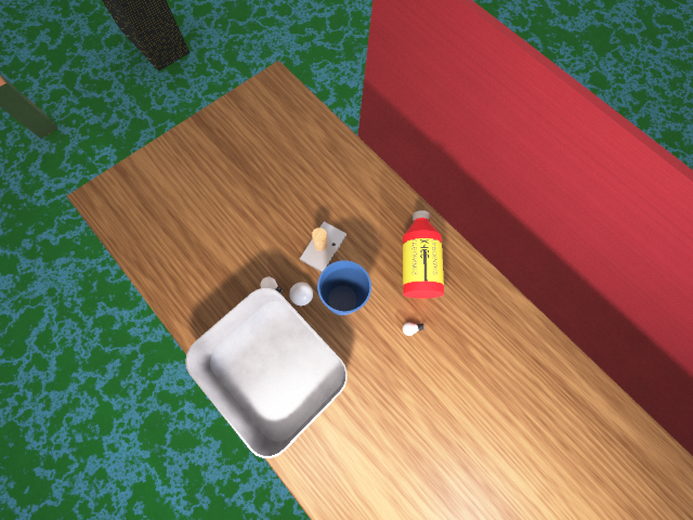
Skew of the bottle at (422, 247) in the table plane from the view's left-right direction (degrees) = 88 deg
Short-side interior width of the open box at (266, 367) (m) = 0.158 m
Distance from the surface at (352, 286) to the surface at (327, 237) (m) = 0.102 m
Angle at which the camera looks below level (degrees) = 73 deg
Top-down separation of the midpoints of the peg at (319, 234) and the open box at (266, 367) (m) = 0.222 m
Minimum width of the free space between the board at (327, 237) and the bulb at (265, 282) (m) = 0.057 m
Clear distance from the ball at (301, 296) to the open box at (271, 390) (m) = 0.008 m
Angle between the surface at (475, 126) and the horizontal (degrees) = 90 deg
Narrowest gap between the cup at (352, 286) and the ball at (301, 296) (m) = 0.020 m
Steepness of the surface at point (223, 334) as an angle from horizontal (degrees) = 89 deg
